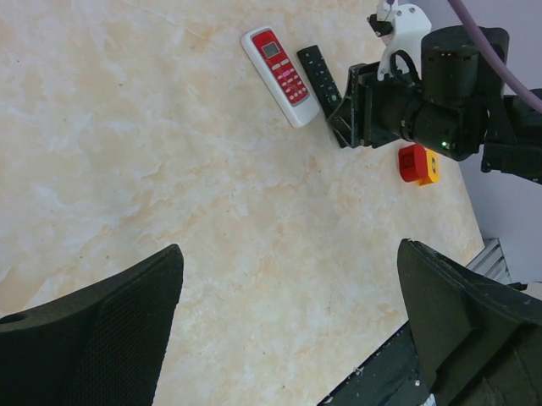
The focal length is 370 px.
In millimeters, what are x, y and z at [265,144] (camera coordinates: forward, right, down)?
(454, -6, -73)

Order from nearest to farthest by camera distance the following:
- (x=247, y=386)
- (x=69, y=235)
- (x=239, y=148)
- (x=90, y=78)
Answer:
(x=69, y=235) → (x=90, y=78) → (x=247, y=386) → (x=239, y=148)

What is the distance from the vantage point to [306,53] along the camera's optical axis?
1.670 ft

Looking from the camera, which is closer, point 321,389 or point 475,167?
point 321,389

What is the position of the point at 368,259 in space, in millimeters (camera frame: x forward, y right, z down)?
(527, 144, 82)

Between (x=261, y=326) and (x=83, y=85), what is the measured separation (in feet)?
0.97

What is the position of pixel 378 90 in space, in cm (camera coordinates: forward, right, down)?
(40.2, 12.0, -12.6)

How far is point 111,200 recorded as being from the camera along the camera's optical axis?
33.6cm

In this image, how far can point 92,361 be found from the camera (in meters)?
0.08

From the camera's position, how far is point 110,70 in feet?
1.18

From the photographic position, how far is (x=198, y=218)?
0.38 m

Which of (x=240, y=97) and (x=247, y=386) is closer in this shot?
(x=247, y=386)

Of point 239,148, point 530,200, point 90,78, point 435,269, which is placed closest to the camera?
point 435,269

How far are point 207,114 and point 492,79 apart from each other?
28.4 centimetres

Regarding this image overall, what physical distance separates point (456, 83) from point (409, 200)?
336mm

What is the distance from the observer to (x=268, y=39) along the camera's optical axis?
46.9cm

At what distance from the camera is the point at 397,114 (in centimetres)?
39.3

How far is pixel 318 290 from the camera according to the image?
1.508ft

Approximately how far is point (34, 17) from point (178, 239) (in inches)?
9.09

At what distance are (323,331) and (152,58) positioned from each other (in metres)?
0.37

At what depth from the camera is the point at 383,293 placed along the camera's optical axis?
532mm

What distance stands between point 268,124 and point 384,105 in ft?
0.47

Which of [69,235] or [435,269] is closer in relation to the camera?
[435,269]
